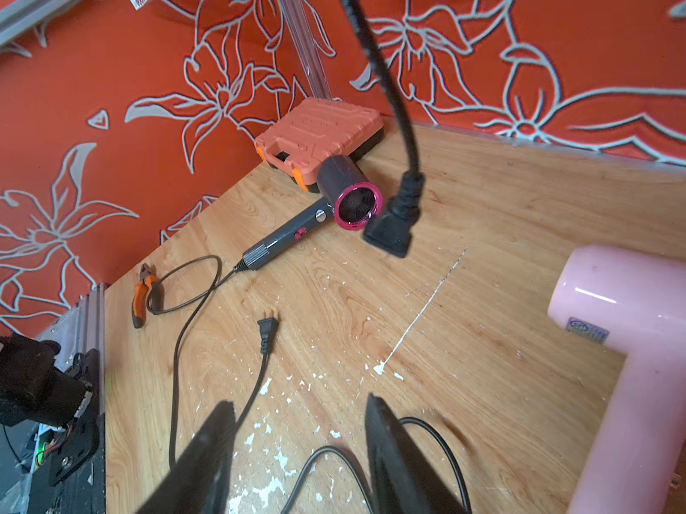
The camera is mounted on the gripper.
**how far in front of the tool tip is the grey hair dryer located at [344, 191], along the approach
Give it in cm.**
approximately 33.8 cm

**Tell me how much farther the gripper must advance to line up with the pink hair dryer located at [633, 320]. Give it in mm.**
approximately 102 mm

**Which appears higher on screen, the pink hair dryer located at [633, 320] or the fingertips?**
the pink hair dryer located at [633, 320]

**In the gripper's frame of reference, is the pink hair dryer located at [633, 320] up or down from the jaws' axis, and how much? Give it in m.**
down by 0.046 m

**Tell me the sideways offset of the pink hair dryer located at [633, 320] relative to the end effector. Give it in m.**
right by 0.235 m

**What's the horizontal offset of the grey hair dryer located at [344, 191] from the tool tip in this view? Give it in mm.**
right by 57 mm

